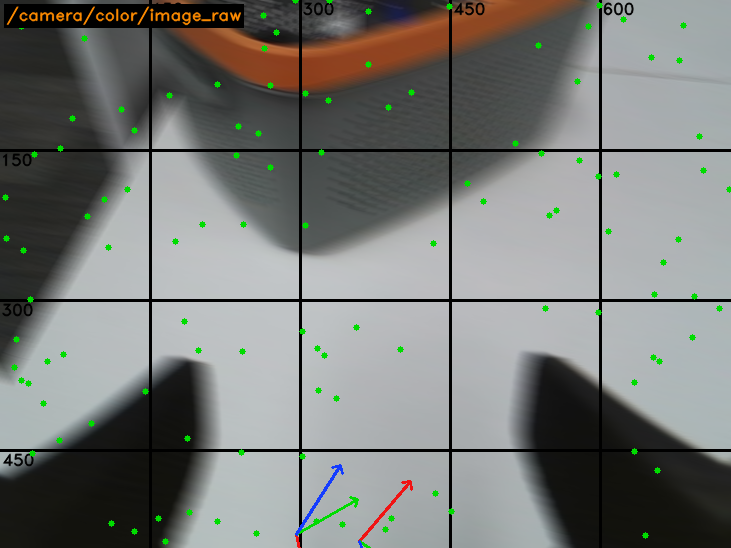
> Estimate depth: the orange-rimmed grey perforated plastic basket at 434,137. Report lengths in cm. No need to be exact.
45
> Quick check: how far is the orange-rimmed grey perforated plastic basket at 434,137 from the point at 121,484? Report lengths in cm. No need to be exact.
40
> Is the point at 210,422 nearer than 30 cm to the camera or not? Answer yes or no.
no
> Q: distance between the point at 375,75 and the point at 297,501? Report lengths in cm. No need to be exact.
27
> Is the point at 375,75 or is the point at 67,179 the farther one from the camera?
point at 67,179
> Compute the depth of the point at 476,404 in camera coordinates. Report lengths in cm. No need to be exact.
39
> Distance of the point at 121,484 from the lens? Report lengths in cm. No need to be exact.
8
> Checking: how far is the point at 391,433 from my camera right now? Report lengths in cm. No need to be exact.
38
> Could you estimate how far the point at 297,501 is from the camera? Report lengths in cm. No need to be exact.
35
